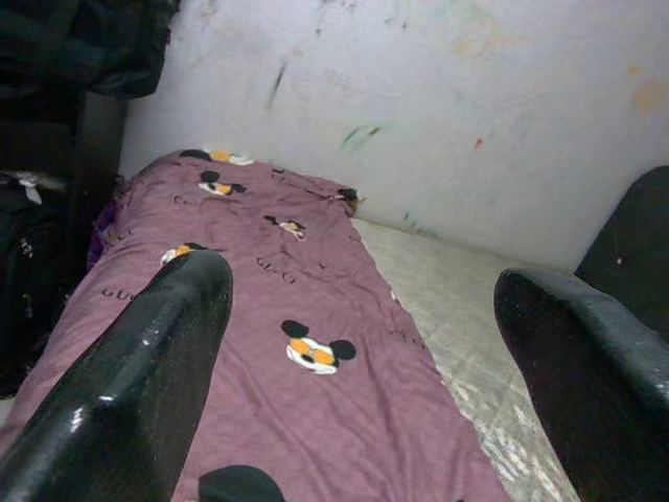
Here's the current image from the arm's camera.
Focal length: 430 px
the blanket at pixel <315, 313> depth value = 85 cm
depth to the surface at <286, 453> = 54 cm
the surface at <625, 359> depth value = 6 cm
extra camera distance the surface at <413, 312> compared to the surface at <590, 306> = 97 cm
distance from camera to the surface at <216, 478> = 48 cm
